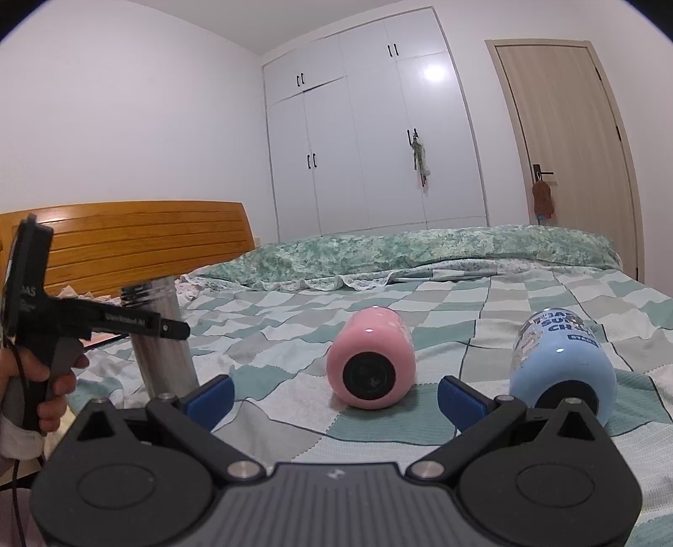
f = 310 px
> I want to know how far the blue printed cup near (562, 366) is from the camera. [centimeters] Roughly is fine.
15
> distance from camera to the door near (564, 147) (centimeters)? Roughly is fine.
151
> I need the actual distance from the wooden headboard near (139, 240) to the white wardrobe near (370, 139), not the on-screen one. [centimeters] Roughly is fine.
175
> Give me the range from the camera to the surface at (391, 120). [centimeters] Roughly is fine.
203
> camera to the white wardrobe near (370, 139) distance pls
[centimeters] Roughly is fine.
214
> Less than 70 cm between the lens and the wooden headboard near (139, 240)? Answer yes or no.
No.
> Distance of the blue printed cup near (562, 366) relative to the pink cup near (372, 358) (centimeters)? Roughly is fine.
15
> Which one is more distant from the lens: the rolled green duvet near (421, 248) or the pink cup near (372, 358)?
rolled green duvet
